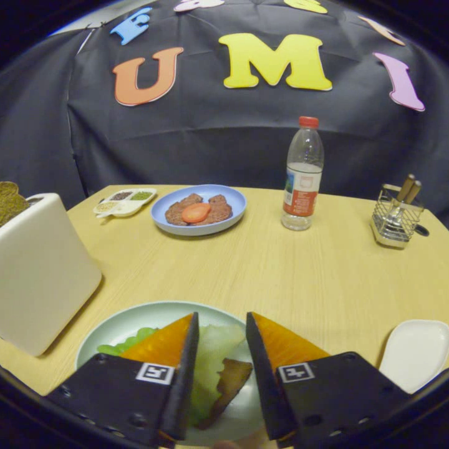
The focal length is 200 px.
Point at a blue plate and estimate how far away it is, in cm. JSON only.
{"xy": [206, 191], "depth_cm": 52.5}
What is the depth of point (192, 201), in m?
0.484
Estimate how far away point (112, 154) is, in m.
0.727
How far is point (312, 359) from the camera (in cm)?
7.1
